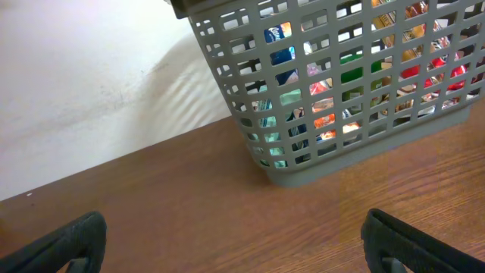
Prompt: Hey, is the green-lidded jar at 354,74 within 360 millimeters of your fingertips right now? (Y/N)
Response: Y

